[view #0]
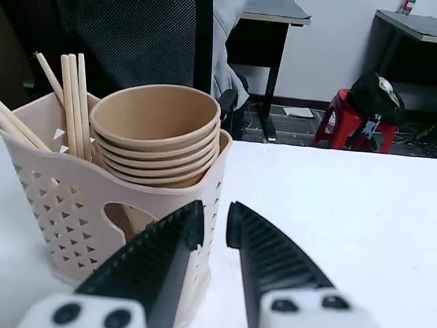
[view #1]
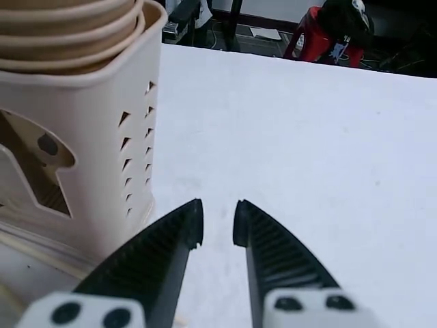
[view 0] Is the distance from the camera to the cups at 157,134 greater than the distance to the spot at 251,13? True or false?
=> false
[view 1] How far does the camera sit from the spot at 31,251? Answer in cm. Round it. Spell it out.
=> twenty-one centimetres
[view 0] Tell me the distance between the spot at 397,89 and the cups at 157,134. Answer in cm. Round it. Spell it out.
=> two hundred forty-one centimetres
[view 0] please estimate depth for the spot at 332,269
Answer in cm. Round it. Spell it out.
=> thirty-four centimetres
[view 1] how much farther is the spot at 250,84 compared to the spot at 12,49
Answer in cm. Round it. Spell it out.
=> thirty centimetres
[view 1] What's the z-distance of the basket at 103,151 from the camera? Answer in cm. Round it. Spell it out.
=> fourteen centimetres
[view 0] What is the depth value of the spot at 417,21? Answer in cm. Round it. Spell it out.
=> one hundred eighty centimetres
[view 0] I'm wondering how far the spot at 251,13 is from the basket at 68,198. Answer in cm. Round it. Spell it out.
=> one hundred fifty-five centimetres
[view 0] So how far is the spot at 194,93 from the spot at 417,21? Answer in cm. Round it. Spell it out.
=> two hundred thirteen centimetres
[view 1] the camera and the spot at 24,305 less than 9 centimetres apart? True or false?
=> false
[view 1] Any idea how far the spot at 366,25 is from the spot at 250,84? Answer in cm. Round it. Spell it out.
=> one hundred eight centimetres
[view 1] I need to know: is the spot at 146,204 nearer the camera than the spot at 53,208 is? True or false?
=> false
